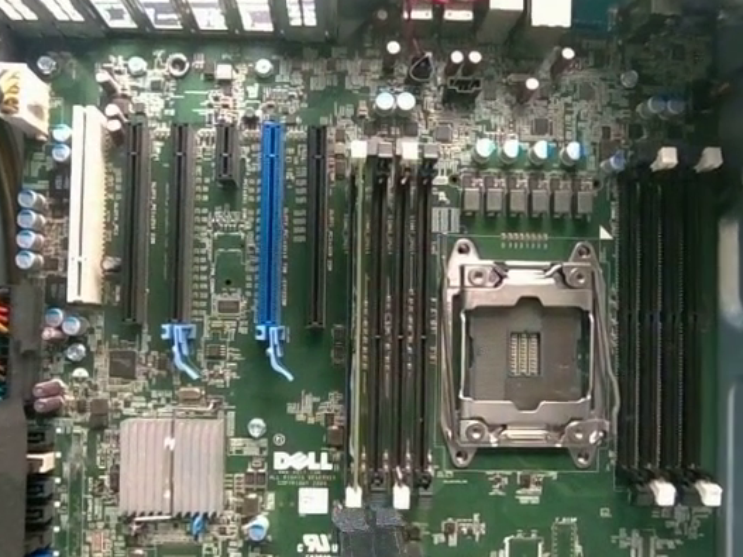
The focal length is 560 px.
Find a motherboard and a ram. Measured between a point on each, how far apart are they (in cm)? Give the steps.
Motherboard: at (244, 468), depth ~ 25.3 cm
Ram: at (360, 317), depth ~ 23.7 cm
Offset in the image plane ~ 8.6 cm
Depth offset = 25.3 - 23.7 = 1.6 cm
Total distance = sqrt(offset in the image plane**2 + depth offset**2) = sqrt(8.6**2 + 1.6**2) = 8.7 cm
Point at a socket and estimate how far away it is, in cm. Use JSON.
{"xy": [520, 353], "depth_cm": 25.4}
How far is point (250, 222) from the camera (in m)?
0.256
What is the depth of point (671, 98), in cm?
26.1
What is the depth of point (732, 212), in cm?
25.3
